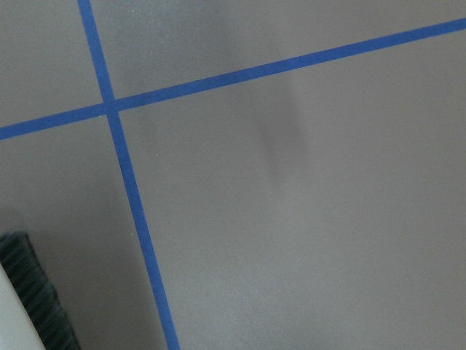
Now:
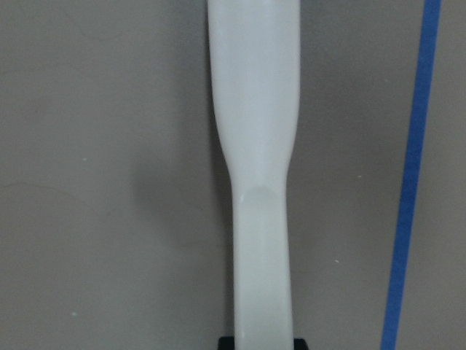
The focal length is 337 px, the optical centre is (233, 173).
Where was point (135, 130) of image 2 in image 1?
out of view
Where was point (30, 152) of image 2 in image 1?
out of view
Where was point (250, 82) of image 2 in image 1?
out of view
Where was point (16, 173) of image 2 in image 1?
out of view
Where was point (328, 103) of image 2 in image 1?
[104, 337]
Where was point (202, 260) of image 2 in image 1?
out of view
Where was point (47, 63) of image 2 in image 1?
out of view
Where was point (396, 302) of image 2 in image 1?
out of view
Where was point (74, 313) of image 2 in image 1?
out of view
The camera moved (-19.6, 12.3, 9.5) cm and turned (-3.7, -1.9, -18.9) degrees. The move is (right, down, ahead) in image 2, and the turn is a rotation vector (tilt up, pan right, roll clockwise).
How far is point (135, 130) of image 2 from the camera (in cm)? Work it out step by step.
Match in image 1: out of view, so can't triangulate
Depth ≈ 20.9 cm
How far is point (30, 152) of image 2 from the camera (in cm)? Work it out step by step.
Match in image 1: out of view, so can't triangulate
Depth ≈ 21.1 cm
